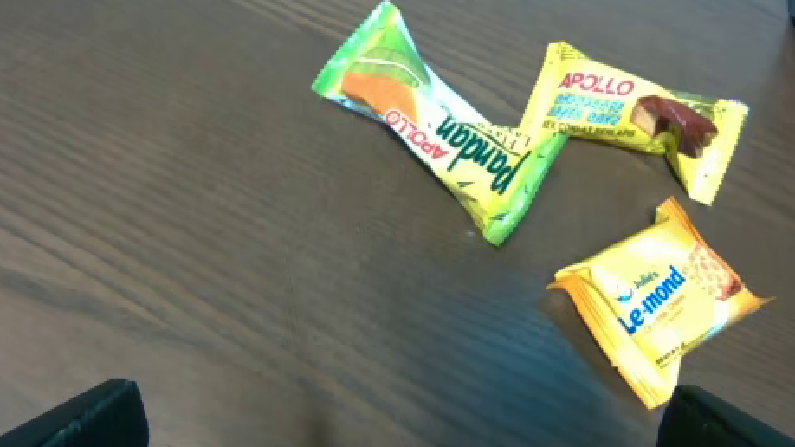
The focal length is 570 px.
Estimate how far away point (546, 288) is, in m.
0.243
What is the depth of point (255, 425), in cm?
19.1
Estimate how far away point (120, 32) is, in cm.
29.4
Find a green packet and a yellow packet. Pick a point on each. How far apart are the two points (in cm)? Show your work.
Green packet: at (489, 160), depth ~ 24.0 cm
Yellow packet: at (659, 293), depth ~ 21.8 cm
Gap across the image ~ 8.3 cm
Depth gap = 24.0 - 21.8 = 2.2 cm
Straight-line distance = sqrt(gap across the image**2 + depth gap**2) = sqrt(8.3**2 + 2.2**2) = 8.6 cm
